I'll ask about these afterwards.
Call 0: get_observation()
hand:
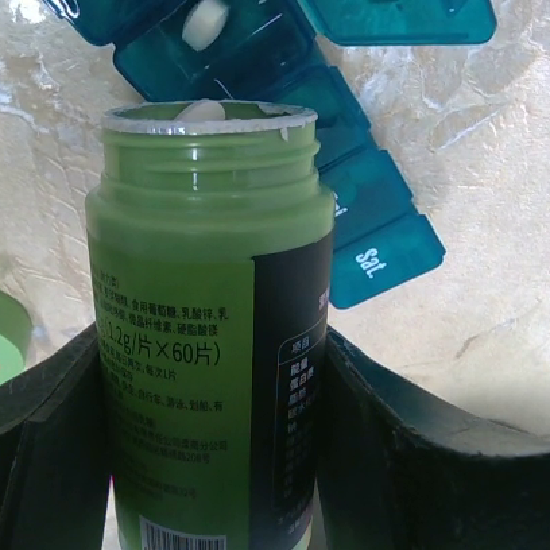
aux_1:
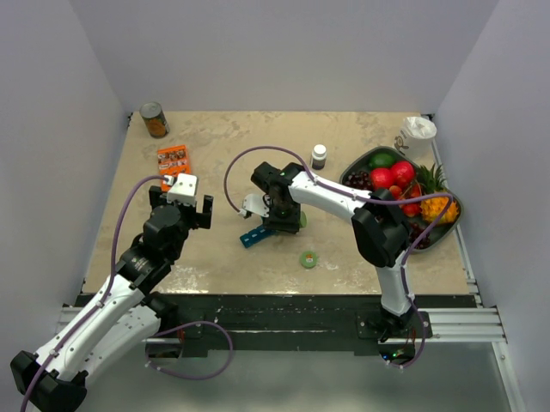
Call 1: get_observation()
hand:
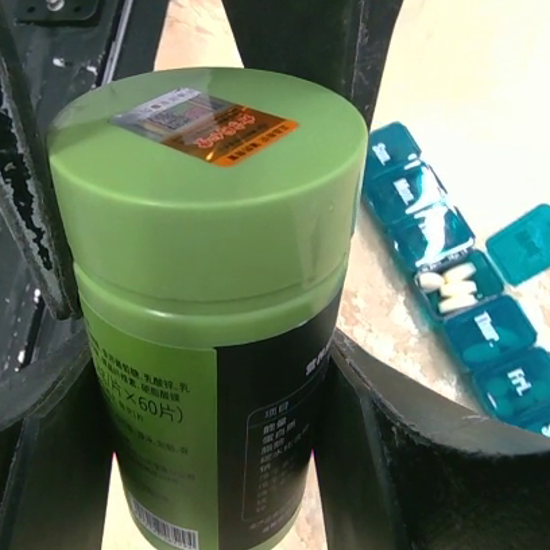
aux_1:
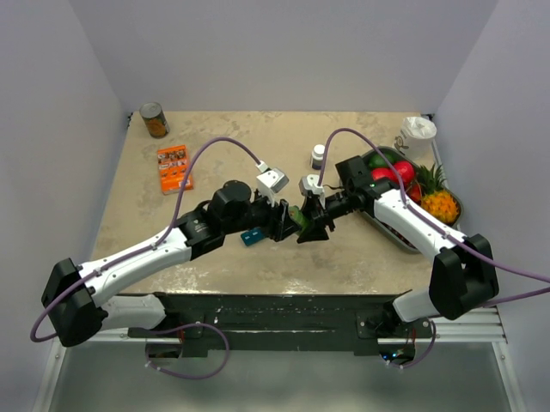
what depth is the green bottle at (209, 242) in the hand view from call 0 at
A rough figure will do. 0.08 m
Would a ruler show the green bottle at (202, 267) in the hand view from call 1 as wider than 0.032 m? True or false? true
